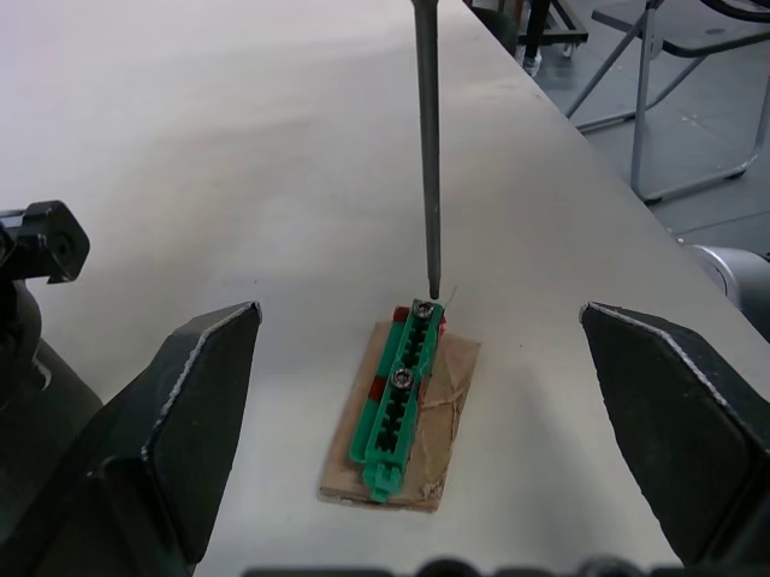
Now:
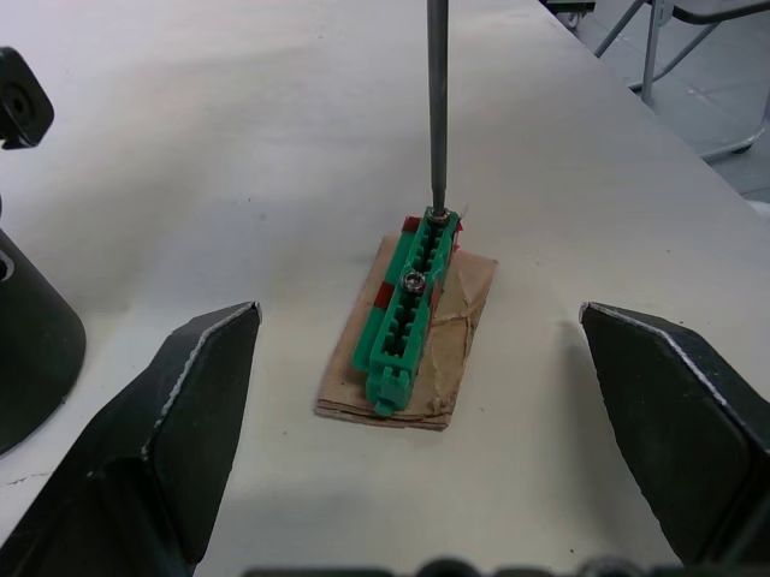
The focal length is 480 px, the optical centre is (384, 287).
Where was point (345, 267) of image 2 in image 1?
[344, 349]
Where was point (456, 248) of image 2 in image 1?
[443, 331]
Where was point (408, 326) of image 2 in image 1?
[398, 421]
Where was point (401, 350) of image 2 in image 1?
[392, 445]
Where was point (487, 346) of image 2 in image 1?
[474, 428]
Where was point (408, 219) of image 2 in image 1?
[398, 309]
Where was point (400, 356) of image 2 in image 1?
[391, 451]
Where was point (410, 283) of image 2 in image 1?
[400, 379]
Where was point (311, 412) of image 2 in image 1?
[313, 497]
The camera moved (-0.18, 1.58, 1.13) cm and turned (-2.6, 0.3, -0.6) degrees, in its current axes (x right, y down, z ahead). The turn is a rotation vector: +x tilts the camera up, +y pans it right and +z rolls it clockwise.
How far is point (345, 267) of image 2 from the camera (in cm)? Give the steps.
Match in image 1: (344, 349)
Lens distortion: small
Without the rotation = (344, 349) rotated by (2.6, -0.3, 0.6) degrees = (341, 327)
Disparity in y = 327 - 267 = 60 px
Pixels from centre = 327 - 287 = 40 px
Depth = (focal length * move down - pixels from centre * move ahead) / disparity = (480 * 1.58 - 40 * 1.13) / 60 = (758.4 - 45.2) / 60 = 713.2 / 60 = 11.9 cm
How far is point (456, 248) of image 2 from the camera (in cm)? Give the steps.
Match in image 1: (443, 331)
Lens distortion: small
Without the rotation = (443, 331) rotated by (2.6, -0.3, 0.6) degrees = (440, 310)
Disparity in y = 310 - 248 = 62 px
Pixels from centre = 310 - 287 = 23 px
Depth = (focal length * move down - pixels from centre * move ahead) / disparity = (480 * 1.58 - 23 * 1.13) / 62 = (758.4 - 25.99) / 62 = 732.41 / 62 = 11.8 cm
